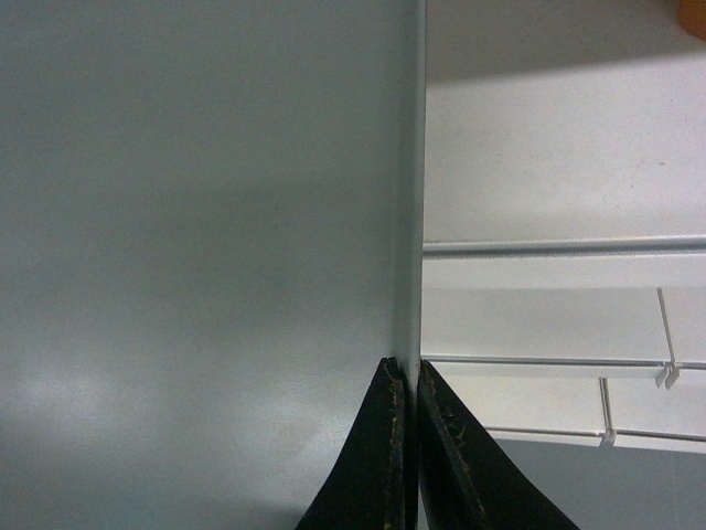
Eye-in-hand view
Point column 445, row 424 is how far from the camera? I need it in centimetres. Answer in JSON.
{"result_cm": 7.6}
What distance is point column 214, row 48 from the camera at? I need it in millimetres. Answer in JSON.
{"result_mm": 139}
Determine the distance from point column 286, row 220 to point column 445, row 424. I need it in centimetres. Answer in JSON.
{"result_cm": 7.1}
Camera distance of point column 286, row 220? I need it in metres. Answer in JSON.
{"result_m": 0.122}
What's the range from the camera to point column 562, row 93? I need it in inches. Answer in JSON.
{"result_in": 11.5}
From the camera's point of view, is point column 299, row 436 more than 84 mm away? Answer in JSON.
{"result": true}
